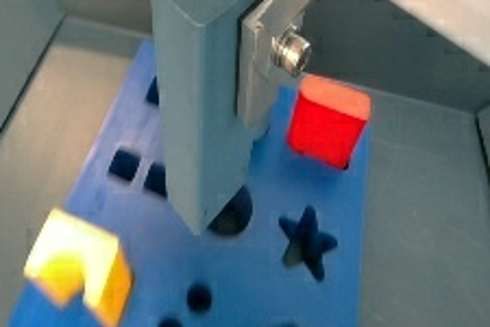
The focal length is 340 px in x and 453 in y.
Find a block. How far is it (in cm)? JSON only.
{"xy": [329, 118], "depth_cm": 26.1}
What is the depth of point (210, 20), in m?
0.106
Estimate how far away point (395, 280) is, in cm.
29.9
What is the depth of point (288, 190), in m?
0.280
